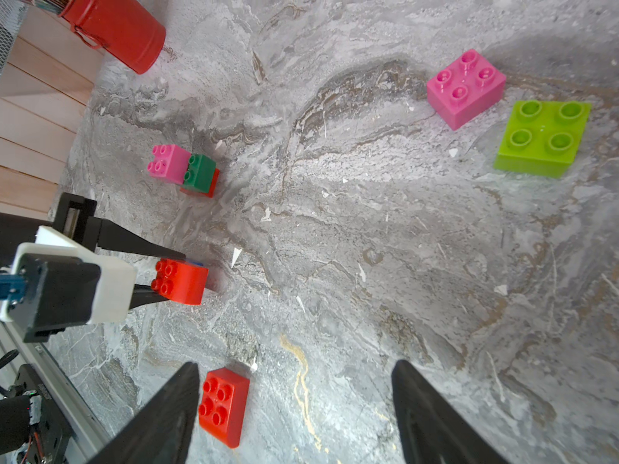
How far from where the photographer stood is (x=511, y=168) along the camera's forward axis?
0.162 m

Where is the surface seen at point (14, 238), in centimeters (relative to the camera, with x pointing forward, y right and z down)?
(17.1, -20.7, 0.4)

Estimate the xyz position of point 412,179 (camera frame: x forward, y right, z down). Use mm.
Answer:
(193, 75, -36)

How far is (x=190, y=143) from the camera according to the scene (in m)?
0.335

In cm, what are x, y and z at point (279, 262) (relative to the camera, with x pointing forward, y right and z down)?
(23.1, -2.7, 2.5)

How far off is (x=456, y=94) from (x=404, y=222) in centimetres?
8.4

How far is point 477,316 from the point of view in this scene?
0.523ft

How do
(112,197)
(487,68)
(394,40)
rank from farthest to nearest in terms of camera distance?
(112,197) → (394,40) → (487,68)

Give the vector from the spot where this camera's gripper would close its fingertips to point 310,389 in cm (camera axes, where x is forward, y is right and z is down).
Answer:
(10.0, 0.4, 6.1)

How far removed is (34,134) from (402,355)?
75.4cm

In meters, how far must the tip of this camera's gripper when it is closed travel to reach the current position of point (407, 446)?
0.040

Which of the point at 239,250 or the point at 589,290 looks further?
the point at 239,250

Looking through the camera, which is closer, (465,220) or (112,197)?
(465,220)

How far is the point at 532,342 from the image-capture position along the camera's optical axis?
0.147m

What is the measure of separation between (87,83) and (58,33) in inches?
3.49

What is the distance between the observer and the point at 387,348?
0.178 meters

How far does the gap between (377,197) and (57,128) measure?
705 mm

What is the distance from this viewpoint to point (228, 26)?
0.351 m

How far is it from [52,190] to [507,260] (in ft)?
2.579

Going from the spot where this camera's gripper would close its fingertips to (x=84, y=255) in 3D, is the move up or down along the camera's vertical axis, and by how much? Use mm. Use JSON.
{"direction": "up", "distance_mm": 37}

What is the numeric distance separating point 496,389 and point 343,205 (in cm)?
14.2

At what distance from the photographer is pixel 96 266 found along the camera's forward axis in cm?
13.2

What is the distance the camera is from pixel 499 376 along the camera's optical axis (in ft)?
0.491

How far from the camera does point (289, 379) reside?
20.5 centimetres

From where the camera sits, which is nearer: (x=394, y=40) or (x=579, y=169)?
(x=579, y=169)

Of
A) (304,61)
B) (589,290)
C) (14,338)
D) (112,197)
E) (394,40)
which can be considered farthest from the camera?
(14,338)

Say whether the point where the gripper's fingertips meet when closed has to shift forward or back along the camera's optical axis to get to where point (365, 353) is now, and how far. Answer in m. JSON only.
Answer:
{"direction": "forward", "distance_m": 0.088}
